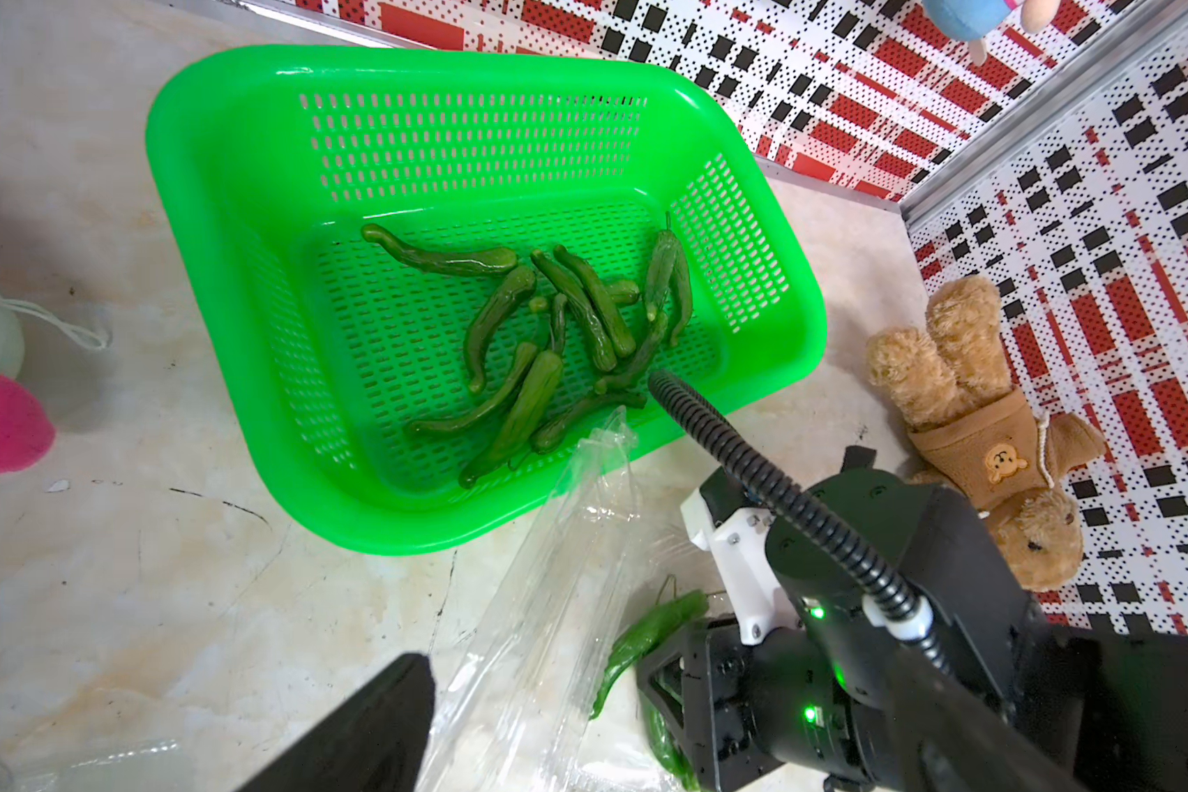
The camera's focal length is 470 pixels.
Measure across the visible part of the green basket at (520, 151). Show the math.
Real span ≈ 38.4 cm
Edge pixels: (213, 344), (748, 150)
Span in pixels = sqrt((748 - 213)^2 + (344 - 150)^2) = 569 px
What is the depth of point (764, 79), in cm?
54.1
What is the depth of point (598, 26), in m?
0.465
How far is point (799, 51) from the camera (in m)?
0.516
